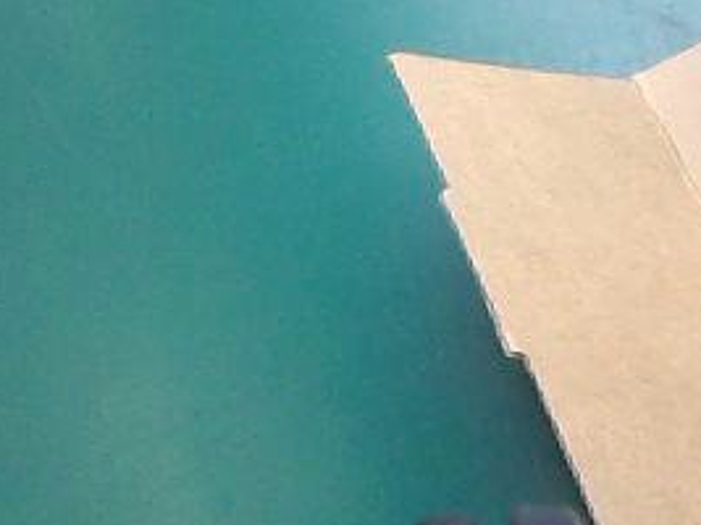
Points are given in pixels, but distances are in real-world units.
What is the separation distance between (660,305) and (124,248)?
21.3 centimetres

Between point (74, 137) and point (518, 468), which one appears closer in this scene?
point (518, 468)

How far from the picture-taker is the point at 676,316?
0.360 meters

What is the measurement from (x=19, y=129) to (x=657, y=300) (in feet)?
0.938

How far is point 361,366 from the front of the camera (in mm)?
428

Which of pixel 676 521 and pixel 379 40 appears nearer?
pixel 676 521

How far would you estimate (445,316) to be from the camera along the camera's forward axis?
16.79 inches

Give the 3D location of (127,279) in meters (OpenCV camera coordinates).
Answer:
(-0.080, 0.006, 0.480)

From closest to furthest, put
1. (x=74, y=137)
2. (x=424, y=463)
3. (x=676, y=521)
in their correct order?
(x=676, y=521), (x=424, y=463), (x=74, y=137)

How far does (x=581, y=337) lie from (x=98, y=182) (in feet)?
0.784

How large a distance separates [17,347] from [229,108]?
117 millimetres

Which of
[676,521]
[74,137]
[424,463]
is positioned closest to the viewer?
[676,521]

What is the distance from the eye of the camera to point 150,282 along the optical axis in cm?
47.5

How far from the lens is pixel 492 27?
1.567 feet

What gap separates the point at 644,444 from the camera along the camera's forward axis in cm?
31.7

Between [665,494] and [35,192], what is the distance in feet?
0.975

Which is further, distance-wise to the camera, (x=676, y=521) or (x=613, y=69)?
(x=613, y=69)

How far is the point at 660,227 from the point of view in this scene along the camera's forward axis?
0.385m

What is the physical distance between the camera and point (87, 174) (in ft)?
1.677

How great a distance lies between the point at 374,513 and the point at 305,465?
0.030m

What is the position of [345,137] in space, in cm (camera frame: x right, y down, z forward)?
(-0.2, -4.6, 47.6)

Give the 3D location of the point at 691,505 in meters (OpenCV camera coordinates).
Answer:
(0.083, 0.059, 0.310)

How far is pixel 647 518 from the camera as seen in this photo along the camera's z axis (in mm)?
300
